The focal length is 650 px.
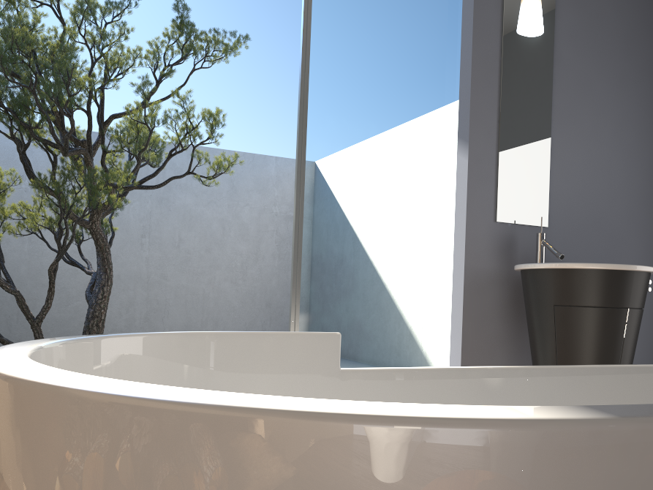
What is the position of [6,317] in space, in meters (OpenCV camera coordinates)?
(-3.83, 0.87, 7.78)

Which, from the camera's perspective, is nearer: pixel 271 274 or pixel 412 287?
pixel 412 287

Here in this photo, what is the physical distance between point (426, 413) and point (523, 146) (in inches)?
130

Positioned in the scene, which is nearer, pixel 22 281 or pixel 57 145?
pixel 57 145

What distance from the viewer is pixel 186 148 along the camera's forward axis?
499 centimetres

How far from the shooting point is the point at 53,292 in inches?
206

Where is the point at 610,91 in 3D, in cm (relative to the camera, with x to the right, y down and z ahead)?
(165, -89, 380)

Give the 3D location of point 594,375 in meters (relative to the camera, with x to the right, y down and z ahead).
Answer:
(0.65, 0.32, 1.54)

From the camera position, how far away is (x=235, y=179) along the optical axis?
905cm

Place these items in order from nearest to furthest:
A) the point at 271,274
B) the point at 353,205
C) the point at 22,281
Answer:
1. the point at 353,205
2. the point at 22,281
3. the point at 271,274

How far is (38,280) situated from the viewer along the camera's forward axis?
795 cm

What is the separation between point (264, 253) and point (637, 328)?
21.9 feet

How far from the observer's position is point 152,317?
8475mm

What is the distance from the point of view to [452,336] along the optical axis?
3.35 meters

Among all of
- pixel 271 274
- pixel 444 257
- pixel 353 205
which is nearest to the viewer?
pixel 353 205

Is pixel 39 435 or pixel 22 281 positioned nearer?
pixel 39 435

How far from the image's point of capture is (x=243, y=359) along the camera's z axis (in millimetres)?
1177

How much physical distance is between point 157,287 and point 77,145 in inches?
133

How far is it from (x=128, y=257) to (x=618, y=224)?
6.30 metres

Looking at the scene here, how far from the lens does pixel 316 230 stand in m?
3.10

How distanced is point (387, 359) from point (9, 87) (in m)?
3.05

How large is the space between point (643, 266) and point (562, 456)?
8.90 feet

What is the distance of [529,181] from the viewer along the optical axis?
11.5ft
